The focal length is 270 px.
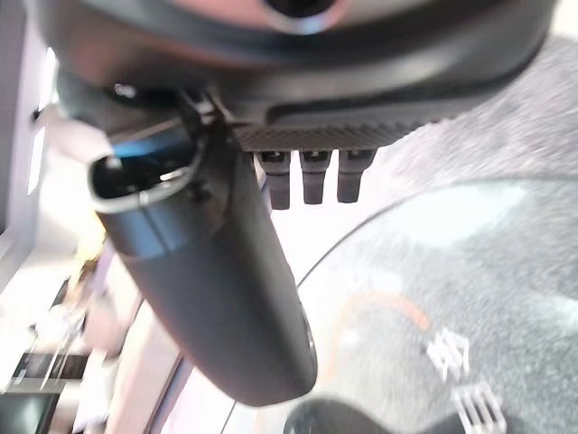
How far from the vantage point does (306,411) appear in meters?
0.310

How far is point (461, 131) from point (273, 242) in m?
0.568

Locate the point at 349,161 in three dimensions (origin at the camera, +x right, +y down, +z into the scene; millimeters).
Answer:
(27, -28, 116)

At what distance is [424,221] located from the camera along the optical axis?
8.30 inches

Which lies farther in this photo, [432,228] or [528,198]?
[432,228]

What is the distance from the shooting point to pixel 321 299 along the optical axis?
1.074ft

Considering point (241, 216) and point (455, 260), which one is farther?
point (455, 260)

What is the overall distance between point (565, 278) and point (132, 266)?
0.182m

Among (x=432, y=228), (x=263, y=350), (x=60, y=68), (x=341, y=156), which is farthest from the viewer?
(x=432, y=228)

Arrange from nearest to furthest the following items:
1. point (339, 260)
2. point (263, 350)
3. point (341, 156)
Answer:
point (263, 350) → point (341, 156) → point (339, 260)

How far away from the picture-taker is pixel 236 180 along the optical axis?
6.2 centimetres

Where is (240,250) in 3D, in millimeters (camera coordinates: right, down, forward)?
(-11, 6, 64)

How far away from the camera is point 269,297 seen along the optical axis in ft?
0.249

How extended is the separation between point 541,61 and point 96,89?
23.63 inches

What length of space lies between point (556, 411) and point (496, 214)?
0.334ft

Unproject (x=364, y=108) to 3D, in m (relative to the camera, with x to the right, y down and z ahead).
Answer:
(0.016, -0.024, 0.055)

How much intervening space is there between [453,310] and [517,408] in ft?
0.183

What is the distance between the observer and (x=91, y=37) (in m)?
0.041

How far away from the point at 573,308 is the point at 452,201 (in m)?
0.089

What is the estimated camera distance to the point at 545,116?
0.393m

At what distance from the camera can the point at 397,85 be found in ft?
0.165

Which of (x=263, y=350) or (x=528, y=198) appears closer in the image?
(x=263, y=350)

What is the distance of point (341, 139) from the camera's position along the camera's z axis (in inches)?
2.75
